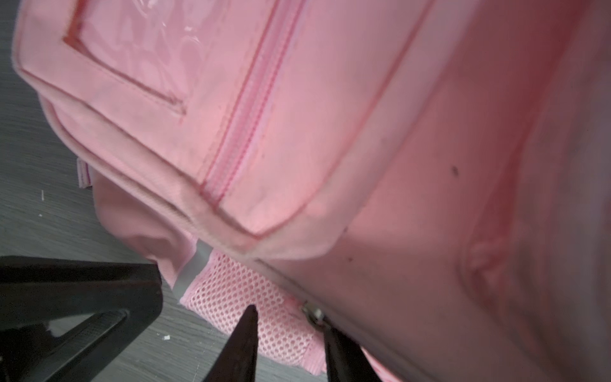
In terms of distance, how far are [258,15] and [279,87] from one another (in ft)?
0.072

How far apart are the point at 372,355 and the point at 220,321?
84 mm

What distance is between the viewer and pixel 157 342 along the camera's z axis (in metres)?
0.171

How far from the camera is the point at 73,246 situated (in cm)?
19.5

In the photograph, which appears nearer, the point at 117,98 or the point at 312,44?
the point at 312,44

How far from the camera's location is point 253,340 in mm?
76

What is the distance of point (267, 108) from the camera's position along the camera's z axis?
70mm

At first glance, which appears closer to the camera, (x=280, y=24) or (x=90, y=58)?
(x=280, y=24)

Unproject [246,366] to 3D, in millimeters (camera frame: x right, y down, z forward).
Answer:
(-15, 52, 68)

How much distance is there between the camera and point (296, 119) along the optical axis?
67 millimetres

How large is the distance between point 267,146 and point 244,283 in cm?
7.9

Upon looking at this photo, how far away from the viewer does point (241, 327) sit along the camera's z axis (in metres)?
0.075

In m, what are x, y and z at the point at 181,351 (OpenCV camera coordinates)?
(-0.087, 0.116, 0.166)

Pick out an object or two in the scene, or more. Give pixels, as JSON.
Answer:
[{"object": "metal zip slider", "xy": [312, 312]}, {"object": "mesh side pocket", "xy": [264, 307]}]

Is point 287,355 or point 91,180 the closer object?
point 287,355

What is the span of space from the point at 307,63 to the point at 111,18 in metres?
0.093

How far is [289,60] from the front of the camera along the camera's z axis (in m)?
0.067

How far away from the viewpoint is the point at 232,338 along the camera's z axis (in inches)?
2.79
